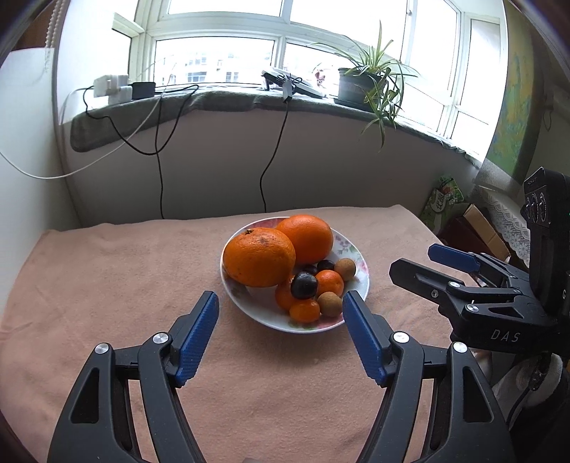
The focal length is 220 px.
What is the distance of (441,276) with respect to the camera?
10.4 cm

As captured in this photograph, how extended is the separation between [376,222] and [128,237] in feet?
1.448

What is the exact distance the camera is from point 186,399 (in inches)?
5.48

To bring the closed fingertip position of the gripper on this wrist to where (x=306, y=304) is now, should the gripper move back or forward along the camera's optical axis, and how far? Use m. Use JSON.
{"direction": "forward", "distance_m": 0.066}

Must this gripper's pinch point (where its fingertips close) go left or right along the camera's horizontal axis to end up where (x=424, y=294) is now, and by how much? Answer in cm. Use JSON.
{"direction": "right", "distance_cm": 8.7}

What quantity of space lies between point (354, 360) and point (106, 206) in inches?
22.02

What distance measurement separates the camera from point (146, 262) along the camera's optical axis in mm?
251

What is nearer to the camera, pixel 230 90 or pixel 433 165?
pixel 230 90

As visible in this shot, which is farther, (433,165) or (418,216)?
(418,216)

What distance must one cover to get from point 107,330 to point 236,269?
0.560 ft

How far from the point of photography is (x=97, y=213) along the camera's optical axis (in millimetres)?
390

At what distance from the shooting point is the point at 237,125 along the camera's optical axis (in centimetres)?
38.7

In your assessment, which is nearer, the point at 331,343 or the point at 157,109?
the point at 331,343

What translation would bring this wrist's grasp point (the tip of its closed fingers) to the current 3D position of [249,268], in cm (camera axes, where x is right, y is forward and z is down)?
(-2.7, 6.1, -0.7)

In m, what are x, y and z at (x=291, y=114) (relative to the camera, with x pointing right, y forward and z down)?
(0.023, 0.408, -0.256)

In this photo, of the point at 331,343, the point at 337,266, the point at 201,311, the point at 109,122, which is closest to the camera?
the point at 201,311

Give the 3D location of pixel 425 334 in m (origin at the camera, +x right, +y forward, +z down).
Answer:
(0.182, 0.213, 0.123)

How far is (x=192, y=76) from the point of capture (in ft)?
2.804

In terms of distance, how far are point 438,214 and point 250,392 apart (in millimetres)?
864

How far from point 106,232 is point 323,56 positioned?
1322 mm

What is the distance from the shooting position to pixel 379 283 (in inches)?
11.02

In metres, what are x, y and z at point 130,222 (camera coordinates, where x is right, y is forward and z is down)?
(-0.357, 0.432, -0.035)

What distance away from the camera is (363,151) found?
0.511 m

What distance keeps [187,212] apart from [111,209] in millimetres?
197

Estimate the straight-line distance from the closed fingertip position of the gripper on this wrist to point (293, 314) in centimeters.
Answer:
7.7

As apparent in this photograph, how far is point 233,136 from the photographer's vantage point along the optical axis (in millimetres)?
399

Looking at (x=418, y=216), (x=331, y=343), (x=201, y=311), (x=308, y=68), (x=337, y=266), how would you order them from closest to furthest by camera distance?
(x=201, y=311) < (x=331, y=343) < (x=337, y=266) < (x=418, y=216) < (x=308, y=68)
